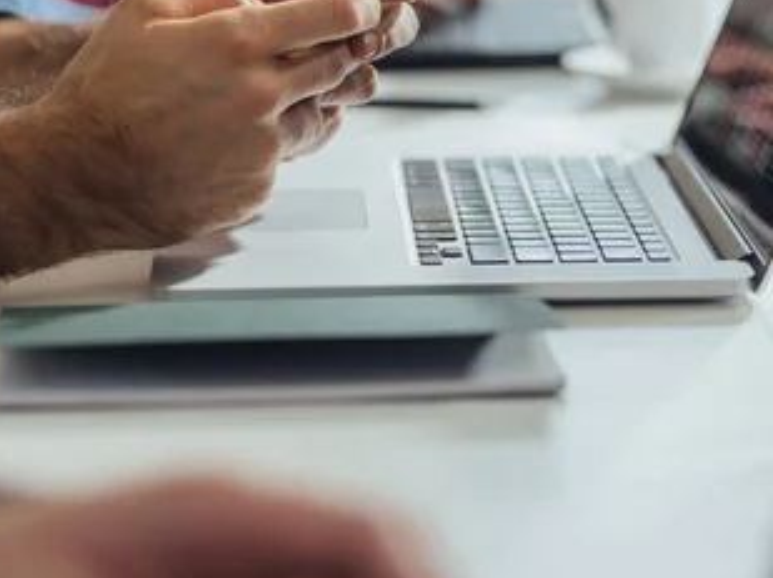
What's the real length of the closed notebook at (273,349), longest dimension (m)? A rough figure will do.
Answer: About 0.20 metres
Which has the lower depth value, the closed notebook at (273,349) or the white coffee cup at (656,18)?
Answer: The closed notebook
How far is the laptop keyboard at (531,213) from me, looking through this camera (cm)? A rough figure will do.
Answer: About 124 centimetres
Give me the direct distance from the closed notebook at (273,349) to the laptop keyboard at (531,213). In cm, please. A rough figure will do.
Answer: About 17 centimetres
